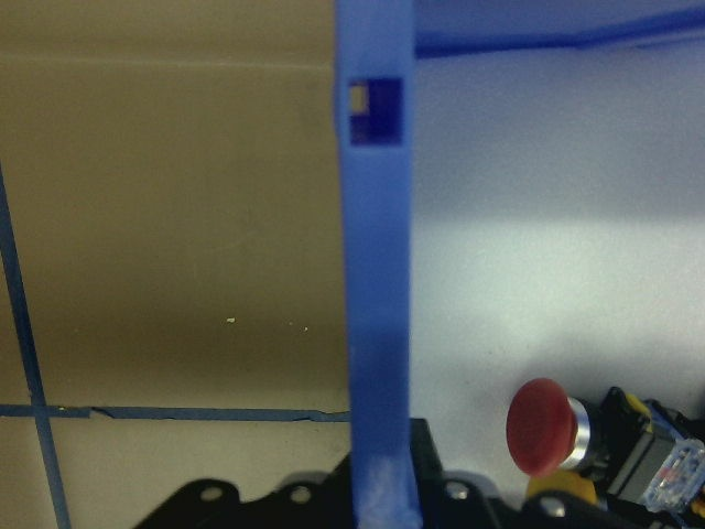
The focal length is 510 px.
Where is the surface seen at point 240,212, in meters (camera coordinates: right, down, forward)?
(-0.072, -0.032, 0.314)

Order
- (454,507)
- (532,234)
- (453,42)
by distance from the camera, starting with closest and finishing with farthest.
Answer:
(454,507) < (453,42) < (532,234)

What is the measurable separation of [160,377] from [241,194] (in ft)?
0.466

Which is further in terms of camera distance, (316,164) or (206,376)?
(206,376)

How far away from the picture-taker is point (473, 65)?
0.290m

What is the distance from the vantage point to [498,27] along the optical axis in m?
0.276

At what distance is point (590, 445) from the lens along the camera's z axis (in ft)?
1.013

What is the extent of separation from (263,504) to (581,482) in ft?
0.904

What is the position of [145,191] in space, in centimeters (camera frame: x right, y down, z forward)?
(-12.8, -4.4, 30.9)

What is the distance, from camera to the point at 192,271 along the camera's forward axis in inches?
12.83

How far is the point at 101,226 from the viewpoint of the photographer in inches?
12.40

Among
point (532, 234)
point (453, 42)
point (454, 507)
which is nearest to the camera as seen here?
point (454, 507)

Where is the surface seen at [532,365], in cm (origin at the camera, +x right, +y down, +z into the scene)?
(12.1, 7.0, 35.2)

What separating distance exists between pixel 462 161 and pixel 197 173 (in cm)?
15.9

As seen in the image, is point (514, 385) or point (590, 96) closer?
point (590, 96)

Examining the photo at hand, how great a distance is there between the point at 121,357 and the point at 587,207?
1.049ft

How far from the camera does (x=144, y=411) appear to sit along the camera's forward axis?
1.175ft

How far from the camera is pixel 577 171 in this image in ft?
1.017

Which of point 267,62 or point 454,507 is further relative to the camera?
point 267,62

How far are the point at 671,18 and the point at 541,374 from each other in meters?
0.230

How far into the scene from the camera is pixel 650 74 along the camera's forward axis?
0.964ft

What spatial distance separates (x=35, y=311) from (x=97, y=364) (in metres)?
0.052

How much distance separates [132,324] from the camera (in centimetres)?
33.7
